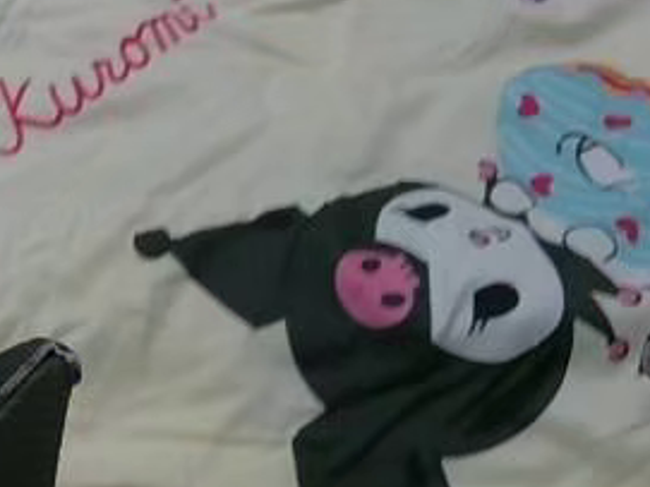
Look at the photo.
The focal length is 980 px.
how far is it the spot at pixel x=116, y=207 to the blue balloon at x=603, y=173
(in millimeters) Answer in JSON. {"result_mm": 237}
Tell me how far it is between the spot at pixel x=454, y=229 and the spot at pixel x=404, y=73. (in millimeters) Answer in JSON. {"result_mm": 102}
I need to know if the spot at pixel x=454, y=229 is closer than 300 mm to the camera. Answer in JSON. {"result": false}
